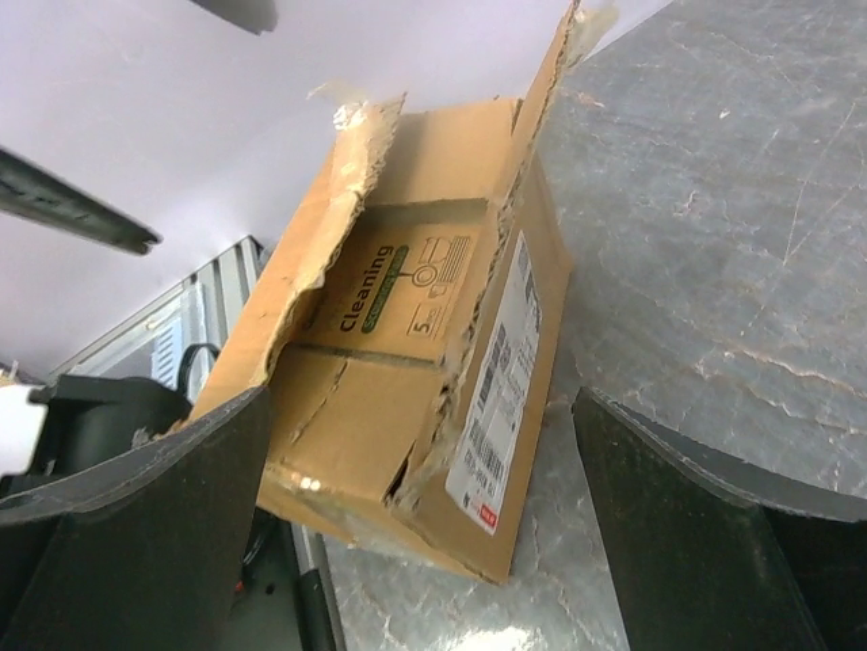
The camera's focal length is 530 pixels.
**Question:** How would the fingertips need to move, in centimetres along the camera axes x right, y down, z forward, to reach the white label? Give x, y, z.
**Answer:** (2.2, 4.5, 7.9)

